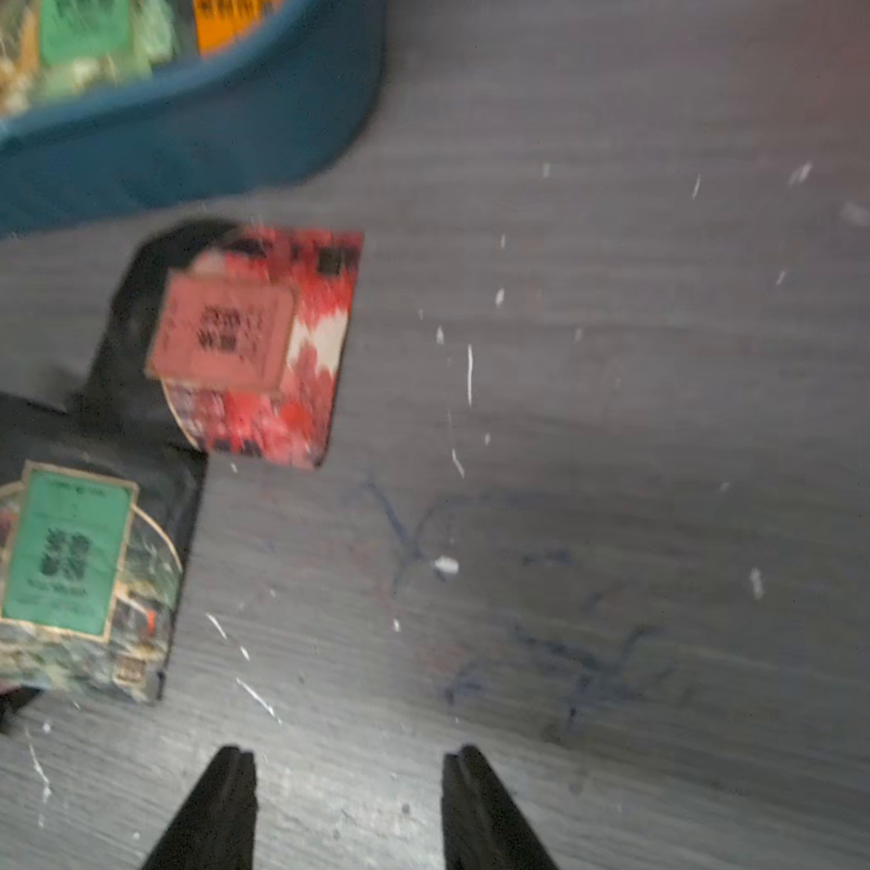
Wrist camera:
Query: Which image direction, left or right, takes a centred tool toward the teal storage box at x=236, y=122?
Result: left
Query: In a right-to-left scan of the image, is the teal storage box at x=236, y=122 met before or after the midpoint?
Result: after
